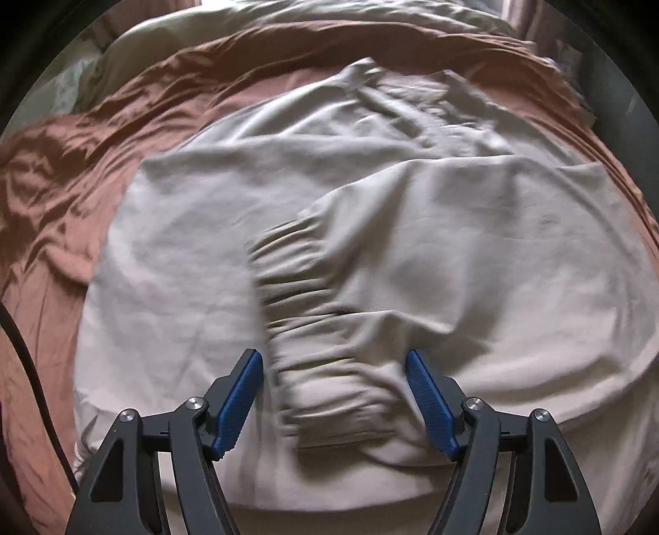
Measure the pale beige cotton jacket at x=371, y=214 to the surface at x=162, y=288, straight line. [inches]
5.3 inches.
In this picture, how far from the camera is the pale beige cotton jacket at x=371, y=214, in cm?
13.6 centimetres.
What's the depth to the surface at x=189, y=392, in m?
0.109 metres.
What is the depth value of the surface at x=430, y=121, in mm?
204 millimetres.
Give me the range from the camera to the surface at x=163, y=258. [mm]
145 millimetres.
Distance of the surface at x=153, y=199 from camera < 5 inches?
No.
